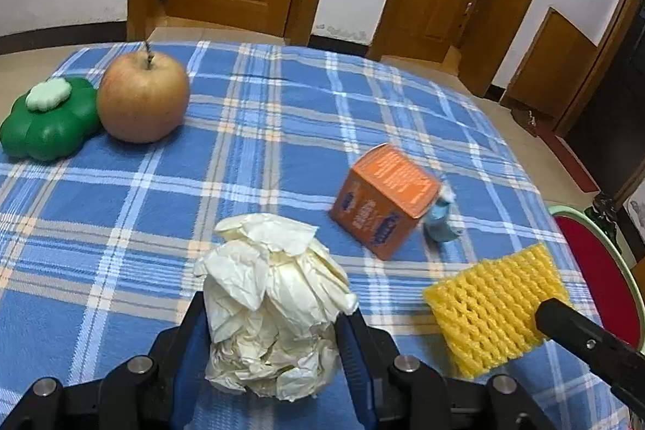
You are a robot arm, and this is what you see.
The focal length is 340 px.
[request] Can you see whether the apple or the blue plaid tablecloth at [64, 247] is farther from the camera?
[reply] The apple
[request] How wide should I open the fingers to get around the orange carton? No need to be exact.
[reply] ~5 centimetres
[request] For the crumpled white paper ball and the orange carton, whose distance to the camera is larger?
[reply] The orange carton
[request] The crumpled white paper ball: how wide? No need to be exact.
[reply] ~5 centimetres
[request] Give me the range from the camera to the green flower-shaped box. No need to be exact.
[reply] ~19 centimetres
